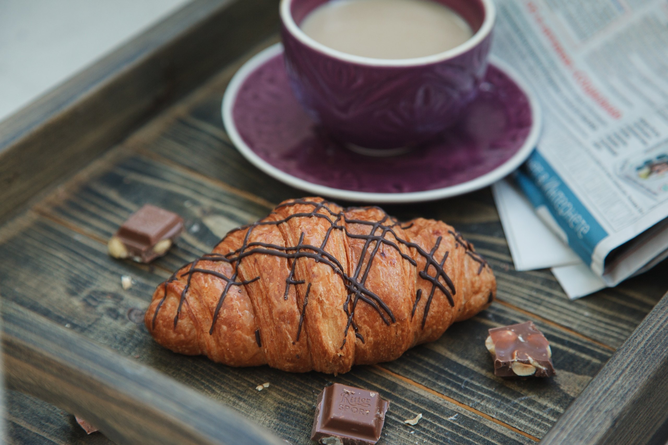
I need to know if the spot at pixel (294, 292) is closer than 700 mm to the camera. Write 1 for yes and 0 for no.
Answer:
1
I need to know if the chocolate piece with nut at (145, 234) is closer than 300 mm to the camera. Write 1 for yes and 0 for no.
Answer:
0
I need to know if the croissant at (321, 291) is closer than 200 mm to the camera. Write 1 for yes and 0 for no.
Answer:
0
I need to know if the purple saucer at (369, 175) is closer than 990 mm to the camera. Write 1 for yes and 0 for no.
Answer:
1
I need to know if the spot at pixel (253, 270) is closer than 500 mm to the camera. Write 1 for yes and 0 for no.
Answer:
1
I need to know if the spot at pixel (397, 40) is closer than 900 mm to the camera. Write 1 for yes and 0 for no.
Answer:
1
